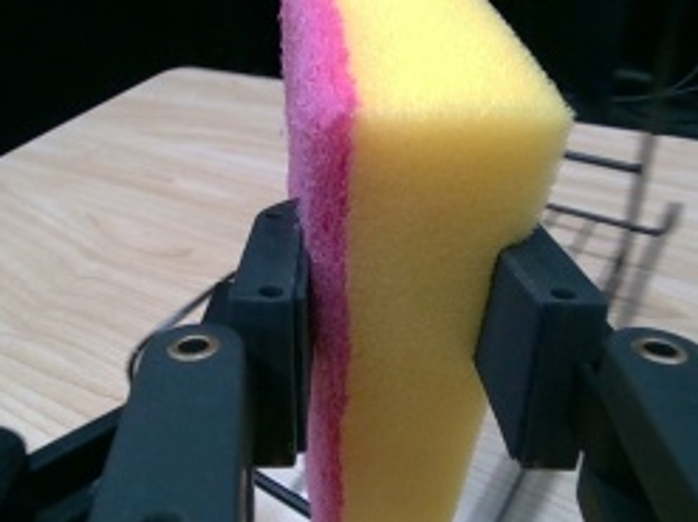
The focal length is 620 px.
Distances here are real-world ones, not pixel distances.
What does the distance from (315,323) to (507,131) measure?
0.04 meters

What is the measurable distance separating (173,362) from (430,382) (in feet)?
0.14

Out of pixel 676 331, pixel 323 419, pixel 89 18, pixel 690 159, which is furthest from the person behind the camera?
pixel 89 18

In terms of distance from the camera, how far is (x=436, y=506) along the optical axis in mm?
126

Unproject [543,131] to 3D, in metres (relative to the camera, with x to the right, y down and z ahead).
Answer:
(0.024, -0.016, 0.076)

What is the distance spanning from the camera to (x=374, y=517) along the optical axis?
0.12 metres

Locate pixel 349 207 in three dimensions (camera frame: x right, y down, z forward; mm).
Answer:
(0, -7, 78)

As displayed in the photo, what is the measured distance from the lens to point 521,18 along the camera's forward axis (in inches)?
67.45

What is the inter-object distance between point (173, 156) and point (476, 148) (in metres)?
0.42

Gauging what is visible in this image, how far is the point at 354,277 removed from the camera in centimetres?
8.4

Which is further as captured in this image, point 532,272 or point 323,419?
point 323,419

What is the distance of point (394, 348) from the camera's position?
9.2cm

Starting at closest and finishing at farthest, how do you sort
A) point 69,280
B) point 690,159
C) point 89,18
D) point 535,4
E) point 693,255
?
point 693,255, point 69,280, point 690,159, point 89,18, point 535,4

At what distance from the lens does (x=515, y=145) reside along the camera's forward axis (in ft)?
0.25

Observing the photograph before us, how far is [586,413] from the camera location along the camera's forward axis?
0.252 feet

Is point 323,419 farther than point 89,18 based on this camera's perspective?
No

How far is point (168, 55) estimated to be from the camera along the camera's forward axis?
131.4cm

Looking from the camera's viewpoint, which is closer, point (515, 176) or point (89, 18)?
point (515, 176)

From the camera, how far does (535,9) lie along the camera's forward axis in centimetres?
162.3

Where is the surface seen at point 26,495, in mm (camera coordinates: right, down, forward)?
(-33, 24, 62)

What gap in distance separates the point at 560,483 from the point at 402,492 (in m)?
0.13

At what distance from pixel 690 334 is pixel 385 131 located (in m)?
0.26
